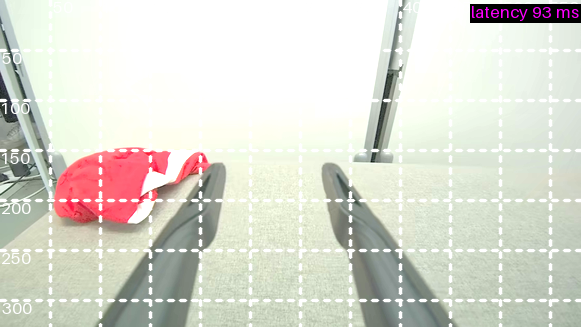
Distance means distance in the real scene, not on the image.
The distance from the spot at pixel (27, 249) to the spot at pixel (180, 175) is 19.3 cm.
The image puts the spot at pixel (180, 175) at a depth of 37.6 cm.
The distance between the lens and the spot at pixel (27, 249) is 26.0 cm.
